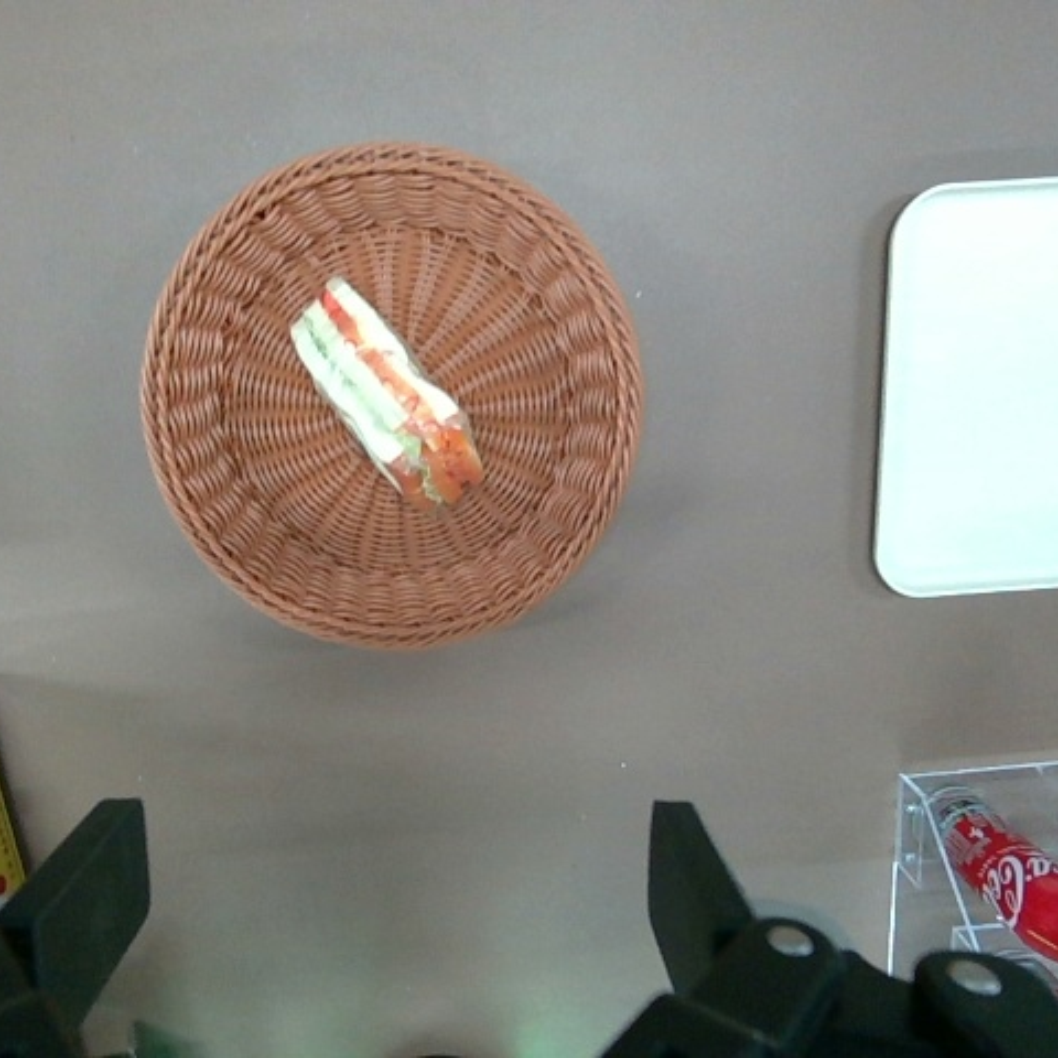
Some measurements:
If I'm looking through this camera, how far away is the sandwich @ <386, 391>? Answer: 44.9 cm
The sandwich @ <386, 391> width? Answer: 4.9 cm
